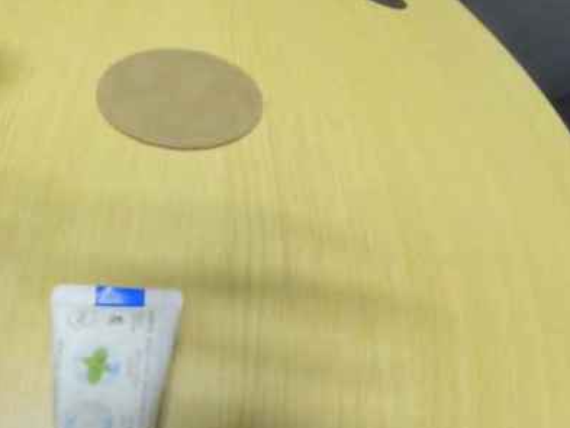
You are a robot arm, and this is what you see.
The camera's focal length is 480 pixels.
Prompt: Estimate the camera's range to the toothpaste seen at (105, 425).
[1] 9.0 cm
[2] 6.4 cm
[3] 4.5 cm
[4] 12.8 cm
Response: [4] 12.8 cm

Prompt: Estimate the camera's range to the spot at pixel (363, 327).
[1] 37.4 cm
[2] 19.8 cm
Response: [2] 19.8 cm

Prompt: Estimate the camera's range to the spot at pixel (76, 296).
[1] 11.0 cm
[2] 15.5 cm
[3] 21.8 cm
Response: [2] 15.5 cm

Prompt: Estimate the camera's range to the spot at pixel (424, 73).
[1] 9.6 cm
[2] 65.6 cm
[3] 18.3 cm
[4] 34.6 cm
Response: [4] 34.6 cm

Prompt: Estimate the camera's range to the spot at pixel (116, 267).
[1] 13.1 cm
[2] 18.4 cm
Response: [2] 18.4 cm

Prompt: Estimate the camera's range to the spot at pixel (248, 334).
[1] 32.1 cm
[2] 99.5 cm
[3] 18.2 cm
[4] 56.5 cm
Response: [3] 18.2 cm

